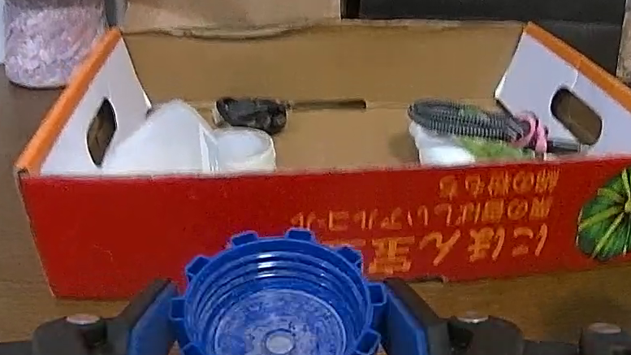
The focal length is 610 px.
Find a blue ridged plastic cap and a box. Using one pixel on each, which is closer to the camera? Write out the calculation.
Blue ridged plastic cap: pixel (276, 320), depth ≈ 14.8 cm
Box: pixel (353, 181), depth ≈ 25.1 cm
Compare the depths: 14.8 < 25.1
Closer to the camera: blue ridged plastic cap
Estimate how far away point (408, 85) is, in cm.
47.9
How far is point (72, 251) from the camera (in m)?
0.262
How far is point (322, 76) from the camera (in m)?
0.473
